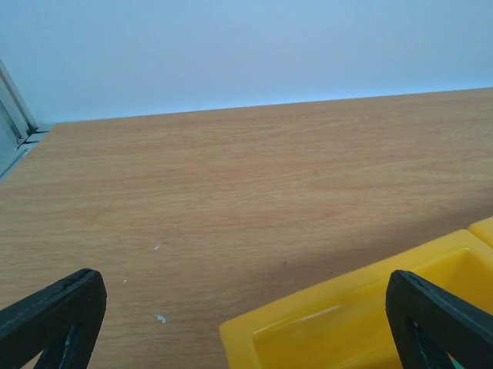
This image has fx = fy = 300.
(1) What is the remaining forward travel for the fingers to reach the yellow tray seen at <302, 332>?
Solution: Approximately 22 millimetres.
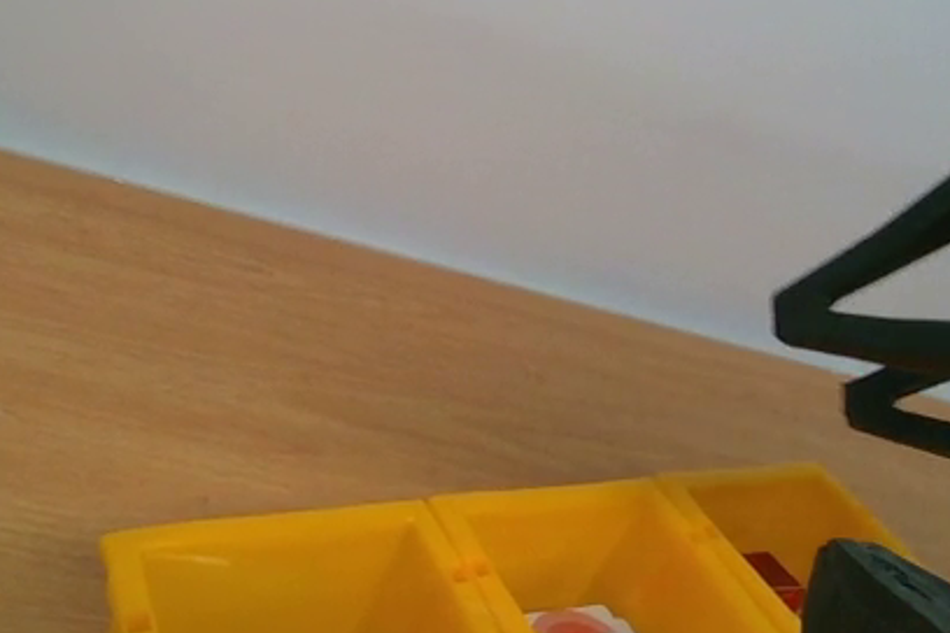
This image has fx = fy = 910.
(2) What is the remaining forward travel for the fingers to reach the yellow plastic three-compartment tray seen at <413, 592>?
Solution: Approximately 165 millimetres.
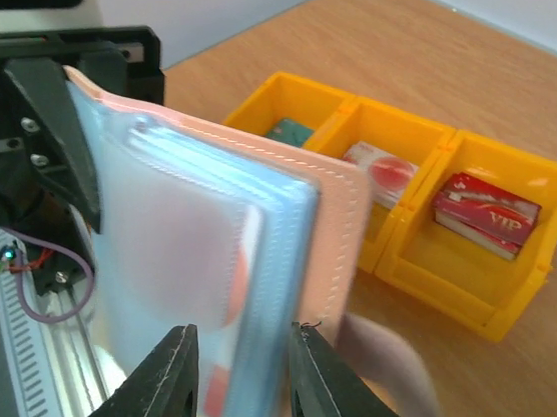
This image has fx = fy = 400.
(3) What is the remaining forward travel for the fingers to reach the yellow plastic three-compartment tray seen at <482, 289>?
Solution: Approximately 246 millimetres.
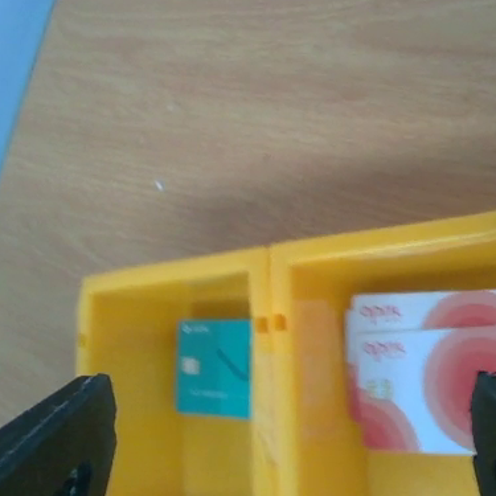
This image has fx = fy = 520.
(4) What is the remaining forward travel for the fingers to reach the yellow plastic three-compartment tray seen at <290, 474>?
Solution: Approximately 69 millimetres.
